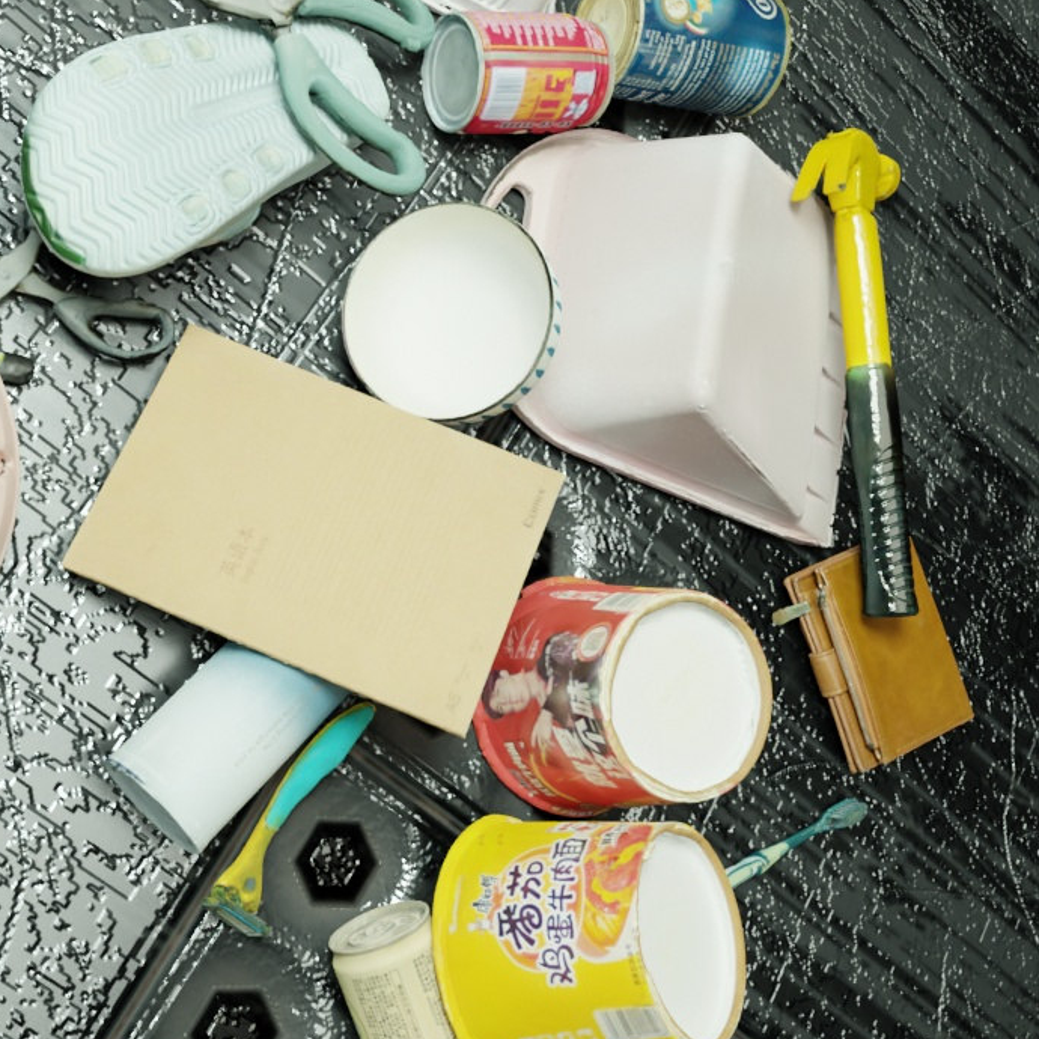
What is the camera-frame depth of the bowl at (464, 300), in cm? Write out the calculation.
Edge pixels: (450, 202), (450, 424)
True span parallel to the image plane ≈ 11.9 cm
Span in pixels = 424 - 202 = 222 px
Focal length ≈ 1380 px
Depth = focal length · true span / span in pixels = 1380 · 11.9 / 222 = 74.0 cm
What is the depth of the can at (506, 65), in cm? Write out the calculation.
Edge pixels: (421, 73), (613, 73)
True span parallel to the image plane ≈ 11.0 cm
Span in pixels = 613 - 421 = 192 px
Depth = focal length · true span / span in pixels = 1380 · 11.0 / 192 = 79.1 cm
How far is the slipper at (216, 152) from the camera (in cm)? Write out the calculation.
Edge pixels: (28, 208), (374, 62)
True span parallel to the image plane ≈ 19.2 cm
Span in pixels = √((374 - 28)² + (208 - 62)²) = 376 px
Depth = focal length · true span / span in pixels = 1380 · 19.2 / 376 = 70.5 cm
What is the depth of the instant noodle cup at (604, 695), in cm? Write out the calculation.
Edge pixels: (478, 701), (772, 699)
True span parallel to the image plane ≈ 15.9 cm
Span in pixels = √((772 - 478)² + (701 - 699)²) = 294 px
Depth = focal length · true span / span in pixels = 1380 · 15.9 / 294 = 74.6 cm
